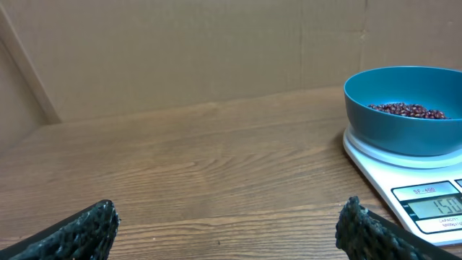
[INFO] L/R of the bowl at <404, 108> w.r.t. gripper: right
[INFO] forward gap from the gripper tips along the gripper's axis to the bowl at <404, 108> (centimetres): 24.4
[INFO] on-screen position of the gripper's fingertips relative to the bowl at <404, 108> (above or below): below
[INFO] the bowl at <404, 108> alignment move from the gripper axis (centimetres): 24.8 right, then 4.6 down
